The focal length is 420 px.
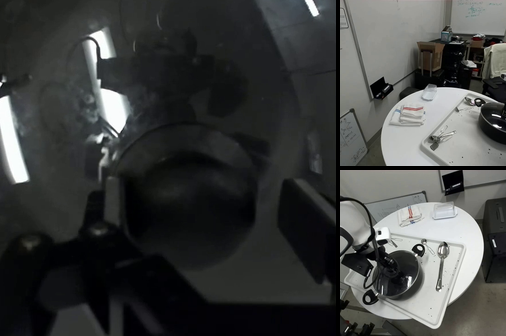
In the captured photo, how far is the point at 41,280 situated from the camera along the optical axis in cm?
10.1

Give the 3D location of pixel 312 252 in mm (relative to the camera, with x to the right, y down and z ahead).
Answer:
(47, 28, 145)

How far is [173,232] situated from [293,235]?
44 millimetres

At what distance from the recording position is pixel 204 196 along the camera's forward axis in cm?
14.9

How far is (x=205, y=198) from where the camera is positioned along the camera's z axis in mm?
149

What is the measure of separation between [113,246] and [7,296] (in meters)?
0.031

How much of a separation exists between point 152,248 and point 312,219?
56 millimetres

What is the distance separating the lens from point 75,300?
0.388 feet

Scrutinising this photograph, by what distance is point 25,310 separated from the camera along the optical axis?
9.0 cm

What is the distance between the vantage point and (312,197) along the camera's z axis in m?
0.152

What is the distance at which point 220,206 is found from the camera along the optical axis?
5.90 inches

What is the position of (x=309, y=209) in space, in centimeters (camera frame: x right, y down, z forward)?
(4.7, 1.4, 14.7)

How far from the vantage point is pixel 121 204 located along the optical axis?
0.140 meters

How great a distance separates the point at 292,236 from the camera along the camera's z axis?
6.32 inches

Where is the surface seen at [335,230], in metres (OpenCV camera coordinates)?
(0.050, 0.019, 0.133)
